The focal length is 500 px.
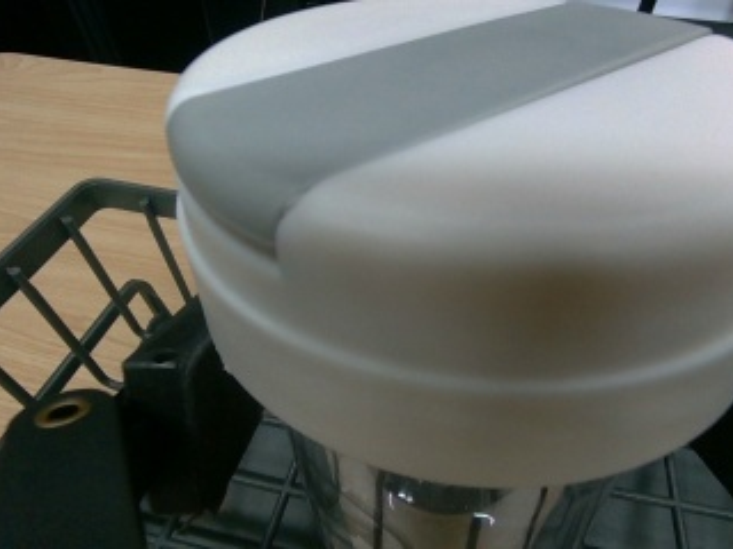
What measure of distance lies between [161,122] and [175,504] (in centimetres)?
36.0

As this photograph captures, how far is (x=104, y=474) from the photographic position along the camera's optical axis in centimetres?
5.5

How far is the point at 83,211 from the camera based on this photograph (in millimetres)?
151

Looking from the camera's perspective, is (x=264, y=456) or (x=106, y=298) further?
(x=106, y=298)

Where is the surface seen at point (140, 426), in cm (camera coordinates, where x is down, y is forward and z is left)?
(2.1, 7.0, 3.0)

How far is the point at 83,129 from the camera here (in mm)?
375

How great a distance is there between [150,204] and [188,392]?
0.10 m

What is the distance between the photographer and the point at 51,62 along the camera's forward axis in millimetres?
457

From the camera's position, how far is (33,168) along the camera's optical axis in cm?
34.3

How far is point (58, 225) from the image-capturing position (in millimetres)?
143

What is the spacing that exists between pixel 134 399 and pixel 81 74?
463 mm

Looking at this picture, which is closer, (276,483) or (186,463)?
(186,463)

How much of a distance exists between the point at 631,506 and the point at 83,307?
0.835ft

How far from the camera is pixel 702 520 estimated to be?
0.16 meters

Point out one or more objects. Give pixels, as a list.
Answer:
- clear container (427,508)
- white-and-grey lid (507,216)

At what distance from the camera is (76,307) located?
257mm

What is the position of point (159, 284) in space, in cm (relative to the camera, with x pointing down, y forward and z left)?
(0.5, 26.4, 10.5)

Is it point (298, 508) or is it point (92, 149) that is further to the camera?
point (92, 149)
